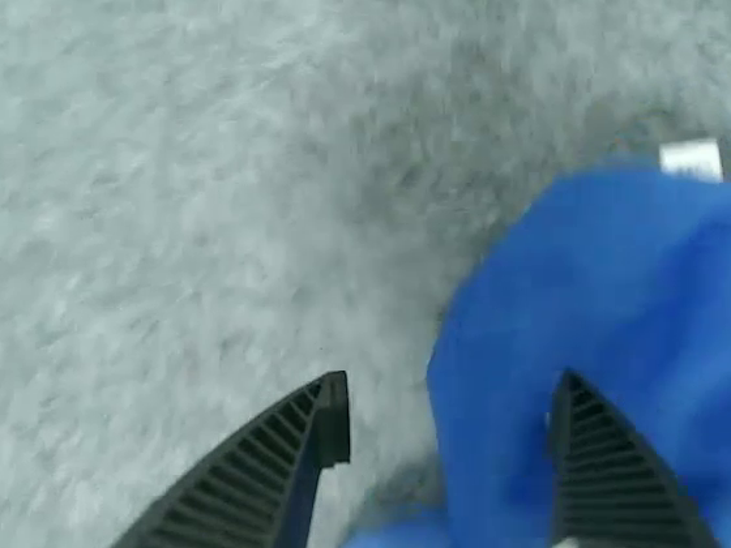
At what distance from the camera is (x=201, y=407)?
19.5 centimetres

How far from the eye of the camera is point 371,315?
19.0cm

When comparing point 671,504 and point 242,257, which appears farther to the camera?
point 242,257

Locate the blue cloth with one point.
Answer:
(633, 313)

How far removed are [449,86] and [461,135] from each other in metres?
0.016

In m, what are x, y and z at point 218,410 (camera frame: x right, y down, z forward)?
(-0.048, 0.045, 0.195)

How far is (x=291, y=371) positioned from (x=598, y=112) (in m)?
0.128

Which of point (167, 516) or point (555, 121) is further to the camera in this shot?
point (555, 121)

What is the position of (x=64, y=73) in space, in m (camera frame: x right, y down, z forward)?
(-0.099, -0.066, 0.200)

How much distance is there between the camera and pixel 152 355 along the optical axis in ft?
0.646

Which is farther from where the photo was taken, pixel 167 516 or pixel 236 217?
pixel 236 217

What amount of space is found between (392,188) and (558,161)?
0.174 feet

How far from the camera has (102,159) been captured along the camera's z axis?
0.652ft

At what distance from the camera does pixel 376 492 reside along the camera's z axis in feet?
0.622

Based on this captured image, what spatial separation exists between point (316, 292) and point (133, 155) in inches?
2.96

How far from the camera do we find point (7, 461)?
0.200 m

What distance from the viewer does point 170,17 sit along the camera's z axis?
0.197m

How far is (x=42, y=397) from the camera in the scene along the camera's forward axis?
20.0cm
